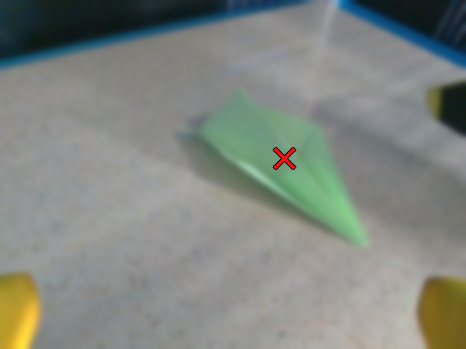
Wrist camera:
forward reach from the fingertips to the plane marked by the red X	26.5 centimetres
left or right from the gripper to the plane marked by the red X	right
